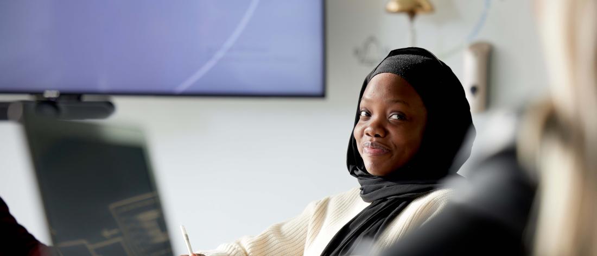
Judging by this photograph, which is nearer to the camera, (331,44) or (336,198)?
(336,198)

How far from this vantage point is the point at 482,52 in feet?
8.44

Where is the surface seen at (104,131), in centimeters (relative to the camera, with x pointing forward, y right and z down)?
(83, -26, 0)

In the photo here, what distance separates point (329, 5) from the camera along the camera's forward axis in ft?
9.48

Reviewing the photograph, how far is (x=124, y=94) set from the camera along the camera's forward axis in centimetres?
274

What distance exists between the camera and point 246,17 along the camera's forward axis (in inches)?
109

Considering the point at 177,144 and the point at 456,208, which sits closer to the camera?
the point at 456,208

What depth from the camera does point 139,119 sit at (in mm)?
2965

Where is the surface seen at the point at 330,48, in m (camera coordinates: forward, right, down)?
(2.89, 0.15, -0.37)

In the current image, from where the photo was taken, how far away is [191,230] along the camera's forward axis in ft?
10.1

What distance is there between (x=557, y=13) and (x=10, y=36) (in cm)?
261

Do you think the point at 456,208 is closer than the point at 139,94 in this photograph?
Yes

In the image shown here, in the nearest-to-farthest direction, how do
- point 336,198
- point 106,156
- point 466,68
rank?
point 106,156, point 336,198, point 466,68

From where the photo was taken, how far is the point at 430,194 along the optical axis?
141cm

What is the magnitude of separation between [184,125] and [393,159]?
5.40 ft

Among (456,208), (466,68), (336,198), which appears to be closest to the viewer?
(456,208)

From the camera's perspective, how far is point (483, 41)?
103 inches

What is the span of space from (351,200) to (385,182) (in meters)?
0.19

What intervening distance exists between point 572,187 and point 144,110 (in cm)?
265

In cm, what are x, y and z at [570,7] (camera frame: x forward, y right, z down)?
(49, 22, -10)

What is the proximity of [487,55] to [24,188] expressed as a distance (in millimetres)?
2151

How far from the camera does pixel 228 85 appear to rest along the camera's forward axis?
2814mm

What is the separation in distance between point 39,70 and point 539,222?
255cm
